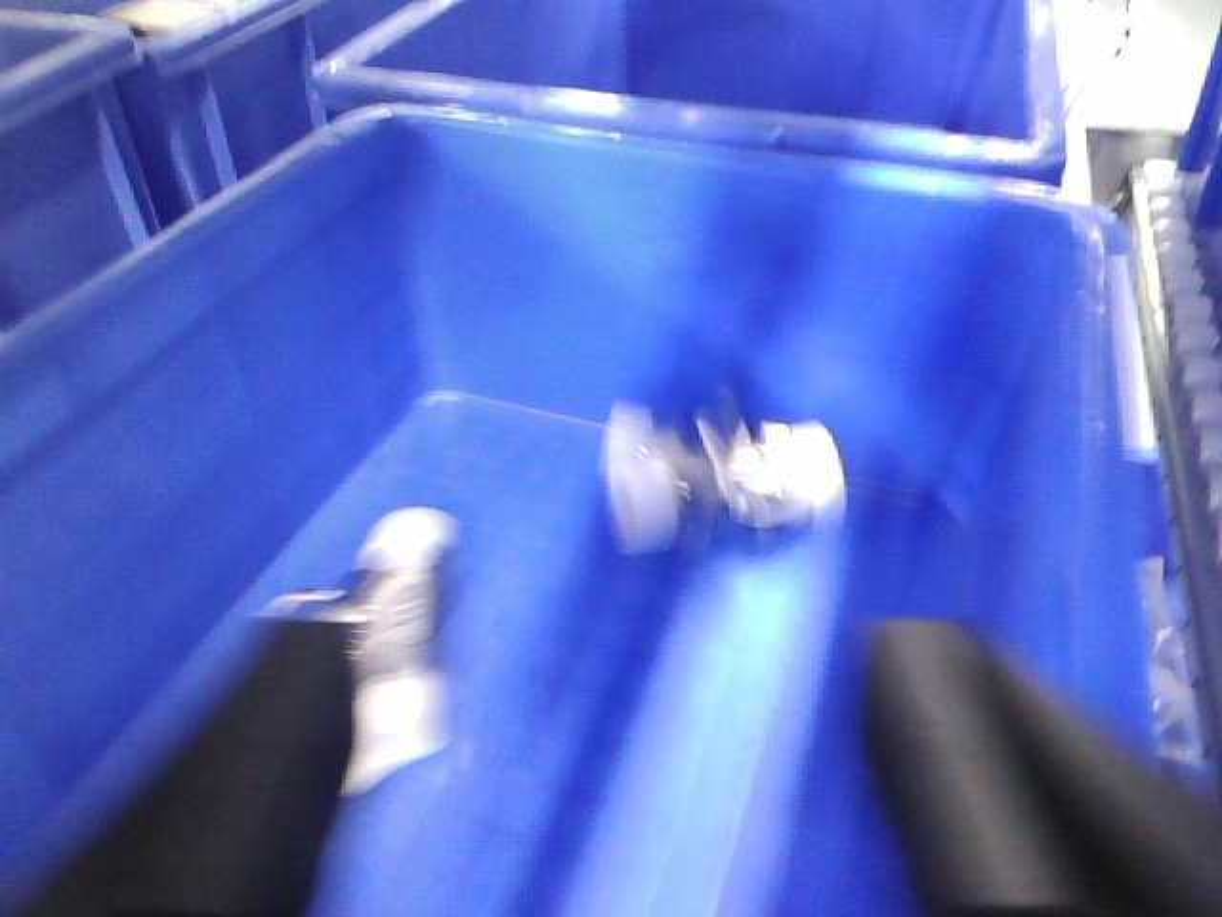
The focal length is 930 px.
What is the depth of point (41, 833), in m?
0.32
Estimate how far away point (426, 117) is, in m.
0.42
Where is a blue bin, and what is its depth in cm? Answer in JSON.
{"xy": [948, 85], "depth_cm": 77.5}
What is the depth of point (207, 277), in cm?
34.4
